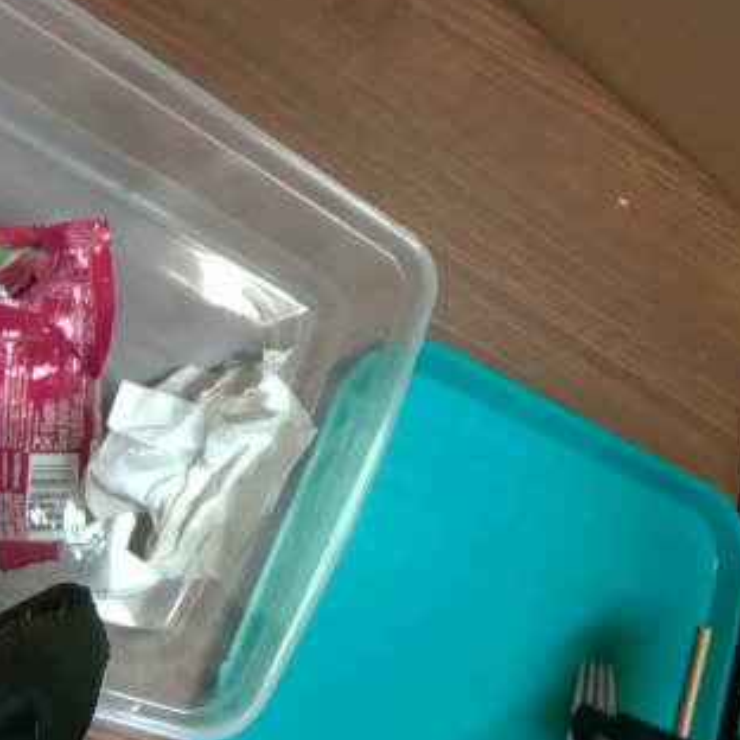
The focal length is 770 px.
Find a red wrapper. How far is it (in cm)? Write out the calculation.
Location: (8, 425)
Endpoints: (3, 568), (14, 229)
Apparent size = sqrt((14 - 3)^2 + (568 - 229)^2) = 339 px
Real size: about 12.4 cm
Distance = focal length * real size / apparent size = 770 * 12.4 / 339 = 28.2 cm
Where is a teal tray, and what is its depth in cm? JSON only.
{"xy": [546, 551], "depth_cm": 43.0}
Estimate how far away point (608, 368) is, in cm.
47.2
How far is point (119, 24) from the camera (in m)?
0.348
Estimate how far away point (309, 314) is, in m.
0.376
